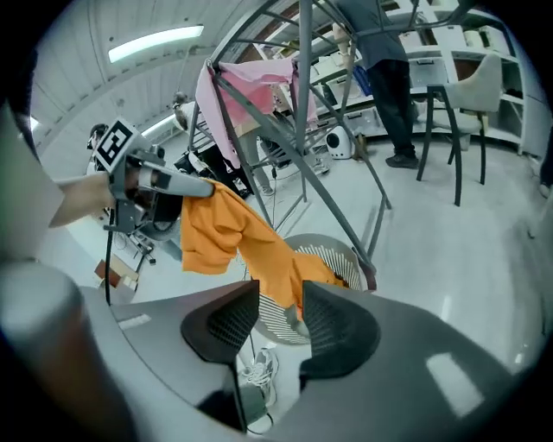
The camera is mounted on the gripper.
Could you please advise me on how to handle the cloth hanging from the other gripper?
Grip it firmly by a bunched edge and move it slowly so it doesn't snag on the metal frame.

Please tell me the depth of the basket at x=341, y=255 as seen from the camera. Reply in plain English.
It's 37.6 cm away.

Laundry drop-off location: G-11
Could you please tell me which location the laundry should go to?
The laundry should go to location G-11.

Of the surface at x=258, y=121 and the surface at x=233, y=264, which sits deeper in the scene? Reply in plain English.
The more distant is the surface at x=233, y=264.

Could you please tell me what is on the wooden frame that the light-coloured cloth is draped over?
The frame looks like grey metal rather than wood, and the cloth draped over it is pink.

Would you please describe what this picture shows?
A wide-angle view from a gripper shows another hand-held gripper holding an orange cloth over a round basket, beside a grey metal frame with a pink cloth on it, in a bright room with people in the background.

